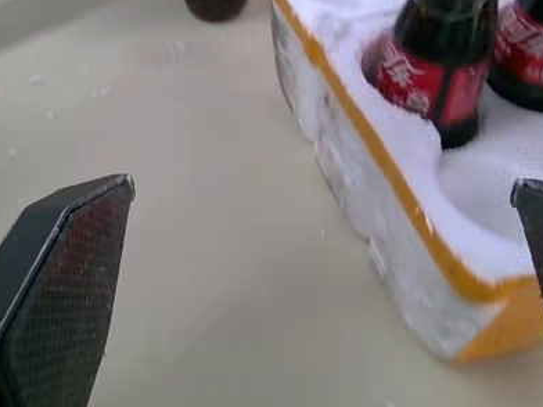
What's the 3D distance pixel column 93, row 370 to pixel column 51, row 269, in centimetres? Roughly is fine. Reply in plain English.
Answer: They're about 2 cm apart.
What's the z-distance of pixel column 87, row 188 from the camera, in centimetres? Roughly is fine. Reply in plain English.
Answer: The camera is 9 cm from pixel column 87, row 188.
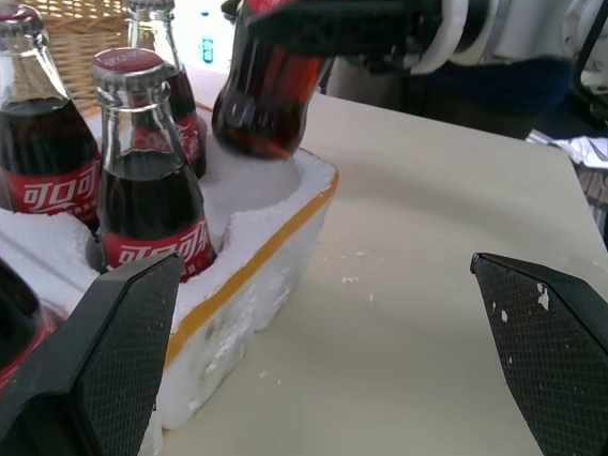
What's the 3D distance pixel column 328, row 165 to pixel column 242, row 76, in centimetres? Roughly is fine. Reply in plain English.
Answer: They're about 8 cm apart.
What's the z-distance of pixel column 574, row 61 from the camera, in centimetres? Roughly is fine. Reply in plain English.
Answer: The camera is 24 cm from pixel column 574, row 61.
